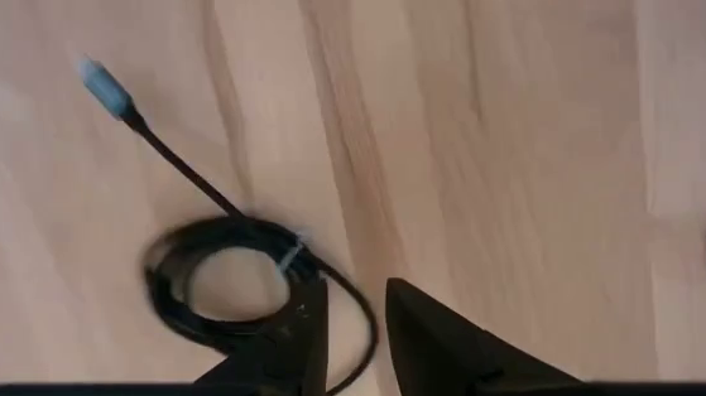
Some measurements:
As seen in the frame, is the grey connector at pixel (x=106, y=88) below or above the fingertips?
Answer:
The grey connector at pixel (x=106, y=88) appears above the fingertips in the frame.
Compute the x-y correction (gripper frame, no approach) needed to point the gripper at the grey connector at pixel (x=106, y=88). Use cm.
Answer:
Shift 10.4 centimetres to the left and 5.3 centimetres up.
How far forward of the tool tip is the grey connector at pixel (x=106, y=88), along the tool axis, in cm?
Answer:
It's 9.4 centimetres.
